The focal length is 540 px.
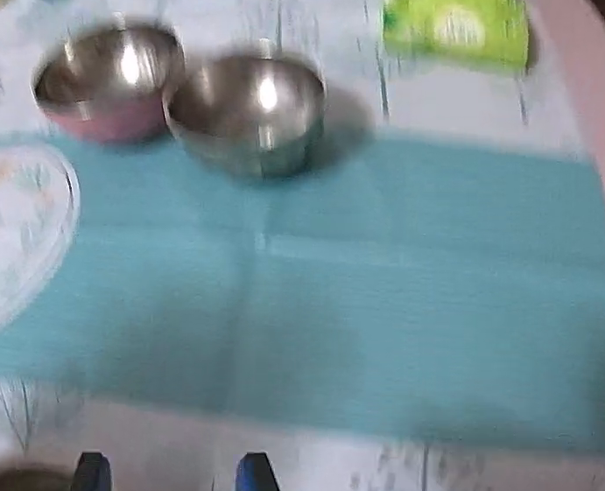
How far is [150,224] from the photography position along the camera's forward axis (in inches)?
14.24

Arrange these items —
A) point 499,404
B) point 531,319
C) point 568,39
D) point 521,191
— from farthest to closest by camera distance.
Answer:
point 568,39, point 521,191, point 531,319, point 499,404

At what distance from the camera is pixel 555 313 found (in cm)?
30.8

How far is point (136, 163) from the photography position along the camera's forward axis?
1.308 ft

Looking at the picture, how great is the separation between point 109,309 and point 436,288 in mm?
206

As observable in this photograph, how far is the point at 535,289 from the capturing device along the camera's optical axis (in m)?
0.318

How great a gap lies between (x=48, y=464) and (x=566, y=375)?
0.290m

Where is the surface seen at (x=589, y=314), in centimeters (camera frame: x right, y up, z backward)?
(18.7, -3.5, -30.6)

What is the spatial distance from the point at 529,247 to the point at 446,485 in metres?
0.165

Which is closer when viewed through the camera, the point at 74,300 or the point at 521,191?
the point at 74,300

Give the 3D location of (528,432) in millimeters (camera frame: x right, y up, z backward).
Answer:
(131, -96, -267)

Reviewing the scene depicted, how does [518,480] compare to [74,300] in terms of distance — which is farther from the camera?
[74,300]

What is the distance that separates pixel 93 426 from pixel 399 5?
16.13 inches

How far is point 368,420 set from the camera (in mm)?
277

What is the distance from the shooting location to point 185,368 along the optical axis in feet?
0.979

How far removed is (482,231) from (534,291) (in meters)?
0.053

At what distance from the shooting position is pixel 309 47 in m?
0.469

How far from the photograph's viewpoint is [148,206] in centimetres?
37.1

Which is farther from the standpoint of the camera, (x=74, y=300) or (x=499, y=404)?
(x=74, y=300)

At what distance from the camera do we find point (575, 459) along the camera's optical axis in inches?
10.07

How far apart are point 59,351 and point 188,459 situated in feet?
0.371

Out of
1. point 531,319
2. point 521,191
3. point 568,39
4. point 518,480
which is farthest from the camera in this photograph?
point 568,39

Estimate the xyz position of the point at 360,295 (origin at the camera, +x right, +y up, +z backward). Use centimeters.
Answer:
(3.5, -2.9, -32.1)
